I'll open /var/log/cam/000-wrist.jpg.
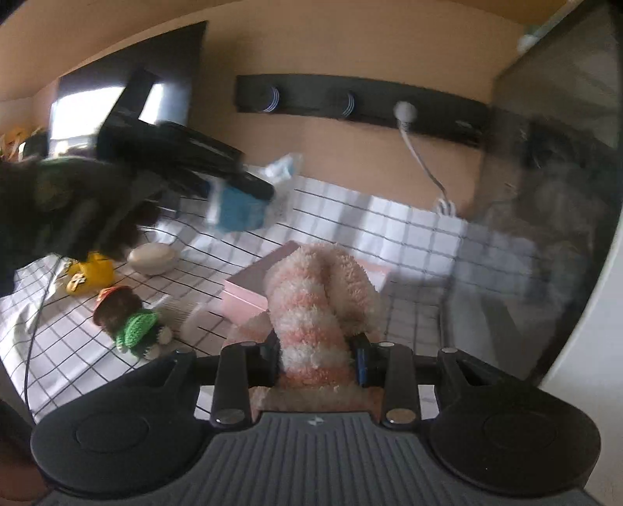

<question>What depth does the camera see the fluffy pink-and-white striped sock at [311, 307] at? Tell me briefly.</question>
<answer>Somewhere near 10.8 centimeters.</answer>
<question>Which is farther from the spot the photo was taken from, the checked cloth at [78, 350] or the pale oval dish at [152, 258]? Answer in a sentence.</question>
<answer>That would be the pale oval dish.</answer>
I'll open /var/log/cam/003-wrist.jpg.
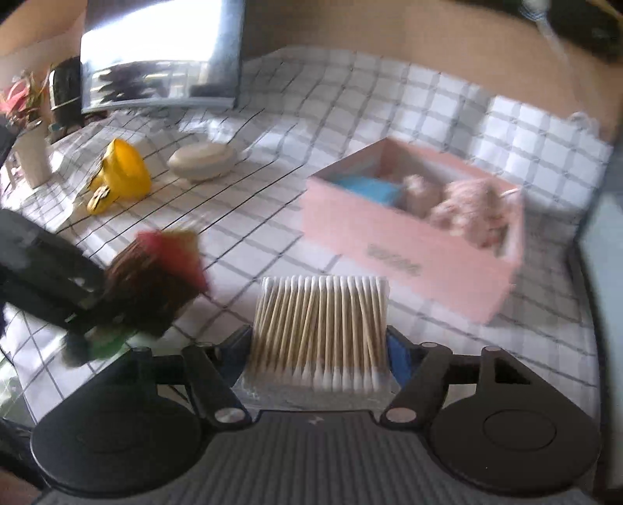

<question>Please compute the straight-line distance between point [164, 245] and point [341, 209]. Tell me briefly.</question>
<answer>Straight line: 14.9 centimeters.</answer>
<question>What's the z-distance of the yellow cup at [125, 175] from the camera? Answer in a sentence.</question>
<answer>It's roughly 30.4 centimeters from the lens.</answer>
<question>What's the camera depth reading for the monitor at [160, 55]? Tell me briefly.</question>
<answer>Around 40.5 centimeters.</answer>
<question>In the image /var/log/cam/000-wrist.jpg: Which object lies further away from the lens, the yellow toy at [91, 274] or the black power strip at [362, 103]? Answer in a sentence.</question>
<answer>It would be the black power strip.</answer>
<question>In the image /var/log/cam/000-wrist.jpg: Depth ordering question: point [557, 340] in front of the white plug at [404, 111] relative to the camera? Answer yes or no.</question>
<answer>Yes.</answer>
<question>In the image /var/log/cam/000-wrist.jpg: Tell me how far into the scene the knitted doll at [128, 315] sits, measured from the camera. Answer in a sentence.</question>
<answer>I'd estimate 31.8 centimeters.</answer>
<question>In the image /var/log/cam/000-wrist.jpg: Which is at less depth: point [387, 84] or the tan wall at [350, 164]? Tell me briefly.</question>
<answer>Point [387, 84].</answer>
